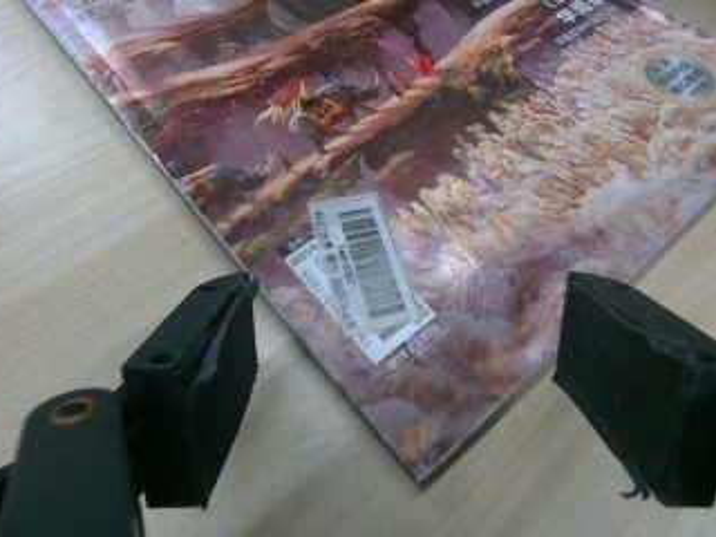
What depth does the camera see point (345, 126) at, in m?
Answer:
0.147 m
What depth does the camera see point (19, 27) at, in m?
Answer:
0.174 m
What depth does the camera see the magazine at (455, 168) at, in m?
Answer:
0.141 m
What depth does the camera see point (607, 495) at, in m?
Answer:
0.105 m
